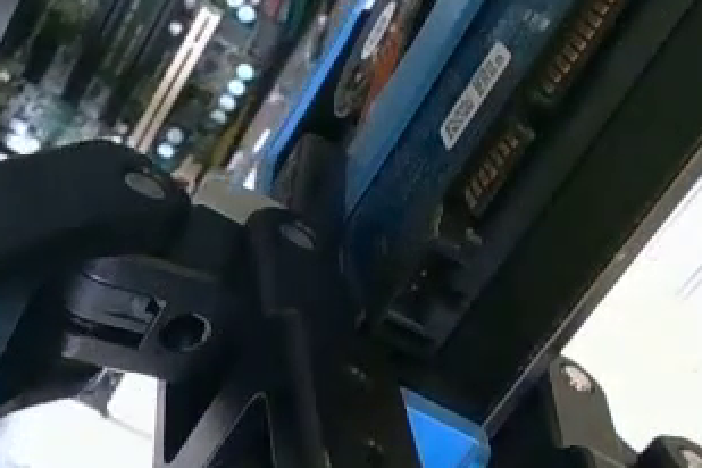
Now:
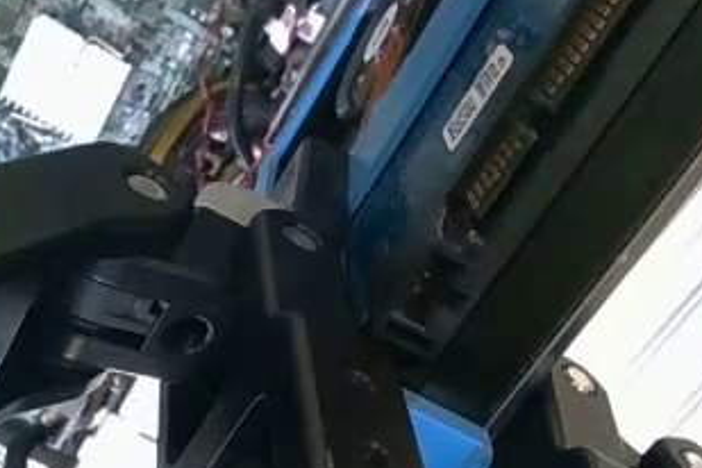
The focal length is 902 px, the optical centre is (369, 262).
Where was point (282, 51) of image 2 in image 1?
out of view
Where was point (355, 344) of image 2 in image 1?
on the gripper
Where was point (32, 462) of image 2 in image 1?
hidden
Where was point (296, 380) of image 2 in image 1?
on the gripper
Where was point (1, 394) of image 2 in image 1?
on the gripper
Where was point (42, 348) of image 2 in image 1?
on the gripper
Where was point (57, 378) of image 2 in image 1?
on the gripper
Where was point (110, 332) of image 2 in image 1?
on the gripper
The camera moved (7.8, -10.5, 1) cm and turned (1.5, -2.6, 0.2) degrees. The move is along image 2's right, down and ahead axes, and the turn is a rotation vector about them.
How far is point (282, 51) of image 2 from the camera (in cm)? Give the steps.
In image 1: out of view, so can't triangulate
Estimated depth ≈ 33.6 cm
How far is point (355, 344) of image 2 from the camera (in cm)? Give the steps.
In image 1: it moves with the camera, so can't triangulate
Estimated depth ≈ 9.7 cm
